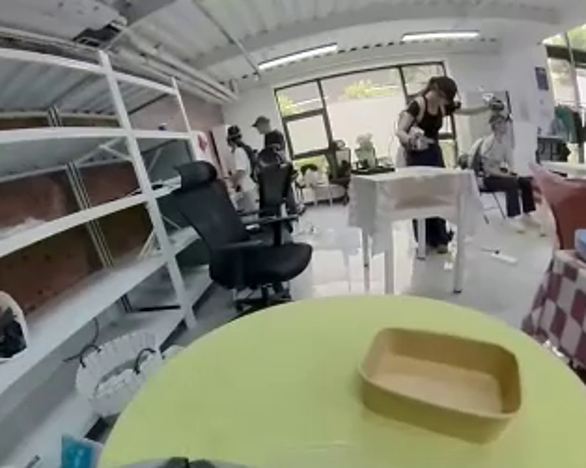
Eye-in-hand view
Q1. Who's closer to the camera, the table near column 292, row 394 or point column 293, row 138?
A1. the table near column 292, row 394

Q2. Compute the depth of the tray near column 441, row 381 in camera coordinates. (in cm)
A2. around 31.7 cm

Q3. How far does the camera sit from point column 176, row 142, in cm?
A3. around 265.0 cm

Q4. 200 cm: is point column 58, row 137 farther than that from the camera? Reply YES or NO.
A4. NO

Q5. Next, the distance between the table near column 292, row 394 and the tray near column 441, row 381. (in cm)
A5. around 18.3 cm

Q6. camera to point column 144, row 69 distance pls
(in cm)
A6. around 299.6 cm

